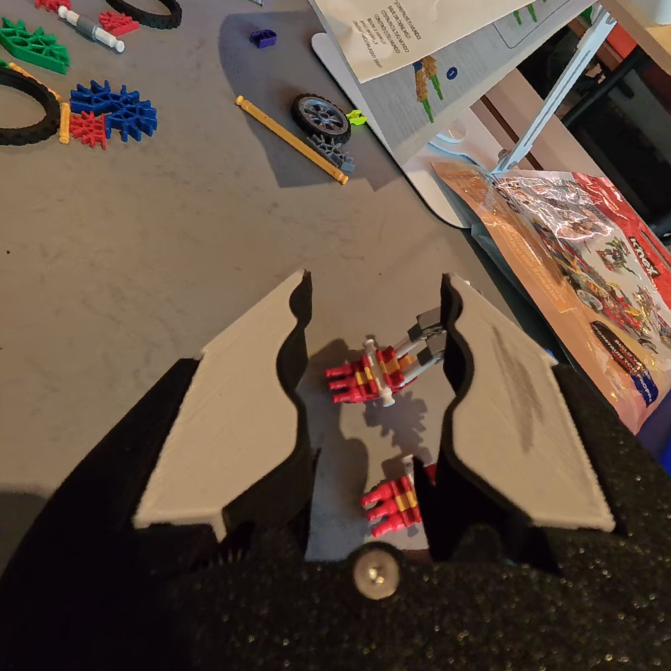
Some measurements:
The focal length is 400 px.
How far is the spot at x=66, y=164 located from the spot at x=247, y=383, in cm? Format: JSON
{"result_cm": 17.7}
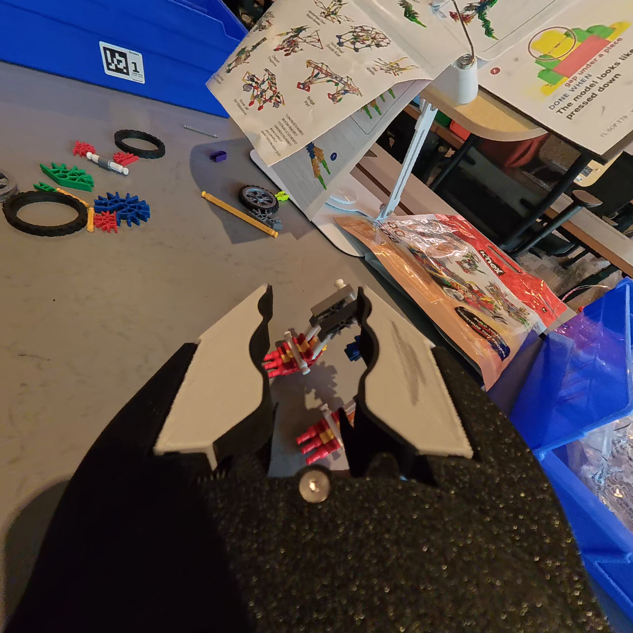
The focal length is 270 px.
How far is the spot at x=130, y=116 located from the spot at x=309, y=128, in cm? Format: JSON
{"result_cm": 27.0}
